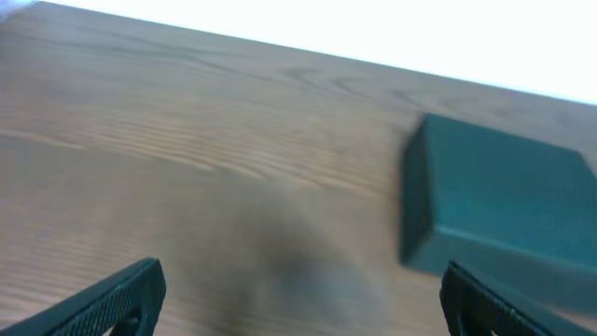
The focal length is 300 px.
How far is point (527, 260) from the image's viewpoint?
0.267 meters

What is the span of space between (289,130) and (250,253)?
19.9cm

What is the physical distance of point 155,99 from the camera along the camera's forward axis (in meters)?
0.448

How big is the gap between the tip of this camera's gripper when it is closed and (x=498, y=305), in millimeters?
53

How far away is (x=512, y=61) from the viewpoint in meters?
0.606

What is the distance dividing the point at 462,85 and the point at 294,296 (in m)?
0.547

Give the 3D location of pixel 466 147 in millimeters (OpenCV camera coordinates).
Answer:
(189, -24, 344)

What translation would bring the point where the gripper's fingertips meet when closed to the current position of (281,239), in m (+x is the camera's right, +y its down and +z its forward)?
(-0.020, 0.043, 0.234)

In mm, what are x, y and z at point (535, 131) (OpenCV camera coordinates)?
(424, -67, 541)

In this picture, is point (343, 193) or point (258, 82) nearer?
point (343, 193)

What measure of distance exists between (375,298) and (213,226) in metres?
0.184

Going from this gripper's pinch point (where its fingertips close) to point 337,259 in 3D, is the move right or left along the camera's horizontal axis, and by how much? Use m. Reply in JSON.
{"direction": "right", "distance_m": 0.040}

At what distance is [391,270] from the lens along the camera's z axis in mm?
324

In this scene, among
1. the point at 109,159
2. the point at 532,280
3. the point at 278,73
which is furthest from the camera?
the point at 278,73

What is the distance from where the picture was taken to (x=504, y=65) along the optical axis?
2.015 ft

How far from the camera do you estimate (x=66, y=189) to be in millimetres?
330

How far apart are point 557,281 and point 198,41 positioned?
0.627m

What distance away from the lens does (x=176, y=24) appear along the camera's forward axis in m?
0.605

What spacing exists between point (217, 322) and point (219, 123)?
264mm

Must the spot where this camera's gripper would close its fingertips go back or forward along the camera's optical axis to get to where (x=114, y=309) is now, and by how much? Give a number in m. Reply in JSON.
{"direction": "back", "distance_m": 0.024}

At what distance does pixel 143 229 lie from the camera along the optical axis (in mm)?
313

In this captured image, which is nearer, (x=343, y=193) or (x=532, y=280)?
(x=532, y=280)

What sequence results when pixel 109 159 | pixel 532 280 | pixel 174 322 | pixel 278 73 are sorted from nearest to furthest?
pixel 174 322 → pixel 532 280 → pixel 109 159 → pixel 278 73

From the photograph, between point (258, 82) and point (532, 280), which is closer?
point (532, 280)

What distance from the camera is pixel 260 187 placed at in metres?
0.370

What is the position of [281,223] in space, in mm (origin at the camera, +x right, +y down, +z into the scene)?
(-22, 62, 342)

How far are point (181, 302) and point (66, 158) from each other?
233 mm
